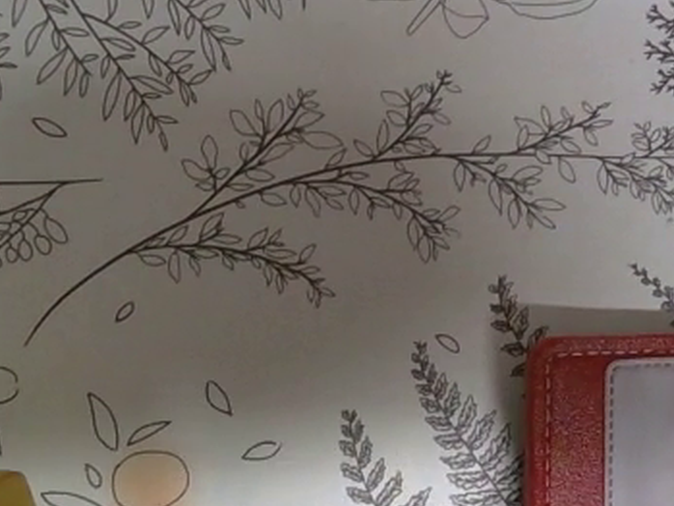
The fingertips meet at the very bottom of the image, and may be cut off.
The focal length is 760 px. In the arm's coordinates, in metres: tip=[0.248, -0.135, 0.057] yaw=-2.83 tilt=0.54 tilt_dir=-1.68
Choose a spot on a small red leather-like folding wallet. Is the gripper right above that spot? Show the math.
Small red leather-like folding wallet: at (665, 437)
Going straight down, the gripper lands at: (349, 423)
Offset right in the image ≈ 0.064 m
Offset up in the image ≈ -0.007 m
Image right, in the arm's axes = (cos(yaw), sin(yaw)) = (cos(-2.83), sin(-2.83)) = (-0.952, -0.307)
Image up, in the arm's axes = (-sin(yaw), cos(yaw)) = (0.307, -0.952)
Move = offset right · image right + offset up · image up = 0.064 · (-0.952, -0.307) + (-0.007) · (0.307, -0.952) = (-0.063, -0.013) m
Target = tip + move = (0.248, -0.135) + (-0.063, -0.013) = (0.185, -0.148) m
Length of the move = √((-0.063)² + (-0.013)²) = 0.064 m
Lined up (within 0.02 m)? 0.064 ≥ 0.02, so no
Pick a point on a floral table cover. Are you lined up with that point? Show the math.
Floral table cover: at (223, 103)
Going straight down, the gripper lands at: (349, 423)
Offset right in the image ≈ -0.022 m
Offset up in the image ≈ 0.059 m
Image right, in the arm's axes = (cos(yaw), sin(yaw)) = (cos(-2.83), sin(-2.83)) = (-0.952, -0.307)
Image up, in the arm's axes = (-sin(yaw), cos(yaw)) = (0.307, -0.952)
Move = offset right · image right + offset up · image up = -0.022 · (-0.952, -0.307) + 0.059 · (0.307, -0.952) = (0.039, -0.049) m
Target = tip + move = (0.248, -0.135) + (0.039, -0.049) = (0.287, -0.184) m
Length of the move = √(0.039² + (-0.049)²) = 0.063 m
Lined up (within 0.02 m)? 0.063 ≥ 0.02, so no
